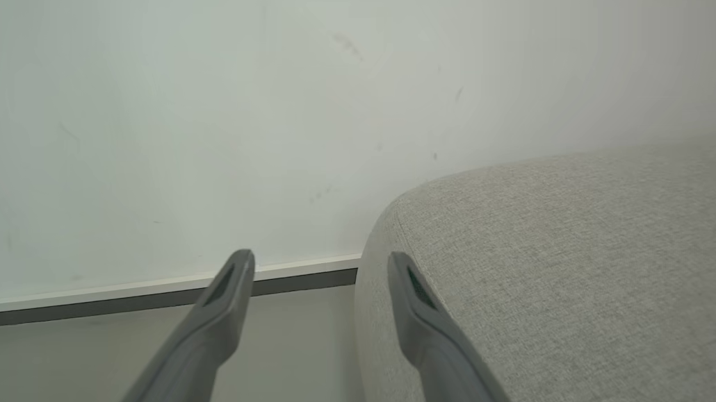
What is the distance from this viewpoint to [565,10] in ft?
1.66

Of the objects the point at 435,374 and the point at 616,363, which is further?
the point at 616,363

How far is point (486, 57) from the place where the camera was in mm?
519

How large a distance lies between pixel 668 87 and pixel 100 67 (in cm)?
85.1

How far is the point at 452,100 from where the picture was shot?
541 millimetres

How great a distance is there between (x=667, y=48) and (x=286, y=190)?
2.035ft

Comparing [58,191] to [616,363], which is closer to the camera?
[616,363]

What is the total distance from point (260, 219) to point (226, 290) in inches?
20.47

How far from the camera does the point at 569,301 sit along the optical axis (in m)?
0.18

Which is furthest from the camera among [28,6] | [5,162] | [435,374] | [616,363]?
[5,162]

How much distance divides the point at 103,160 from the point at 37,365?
40.3 cm

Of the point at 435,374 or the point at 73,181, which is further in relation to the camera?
the point at 73,181

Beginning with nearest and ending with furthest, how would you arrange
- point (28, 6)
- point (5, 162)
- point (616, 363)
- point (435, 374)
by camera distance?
point (435, 374) < point (616, 363) < point (28, 6) < point (5, 162)

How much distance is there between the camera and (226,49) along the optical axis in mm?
459

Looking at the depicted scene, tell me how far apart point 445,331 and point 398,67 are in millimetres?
483

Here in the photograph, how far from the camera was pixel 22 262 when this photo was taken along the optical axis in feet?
1.79

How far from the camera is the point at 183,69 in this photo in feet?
1.51

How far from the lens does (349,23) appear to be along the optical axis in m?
0.47

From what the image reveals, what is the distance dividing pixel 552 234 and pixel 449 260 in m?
0.07

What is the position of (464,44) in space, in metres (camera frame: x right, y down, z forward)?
(0.144, -0.215, 0.507)

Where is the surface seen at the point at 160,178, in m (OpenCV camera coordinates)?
(-0.319, -0.037, 0.523)

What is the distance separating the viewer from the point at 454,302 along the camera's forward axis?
0.671ft

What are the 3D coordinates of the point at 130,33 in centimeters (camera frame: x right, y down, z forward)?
(-29.6, -21.9, 43.1)
